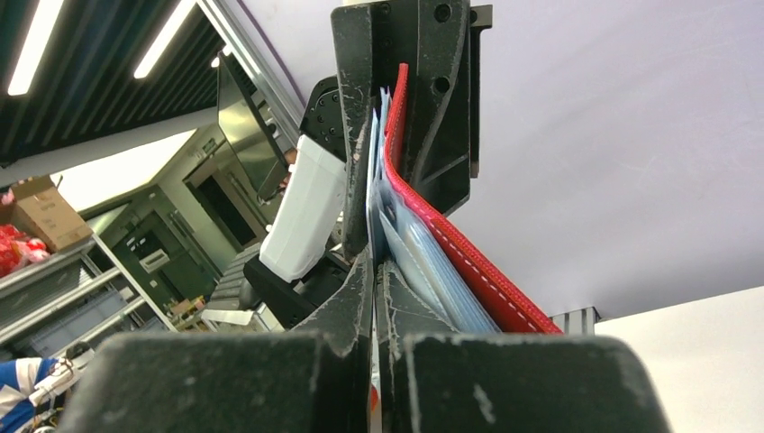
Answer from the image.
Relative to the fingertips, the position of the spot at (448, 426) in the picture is lower.
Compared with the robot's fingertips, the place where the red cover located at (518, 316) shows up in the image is lower.
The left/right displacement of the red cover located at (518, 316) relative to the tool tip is 40 mm to the right.
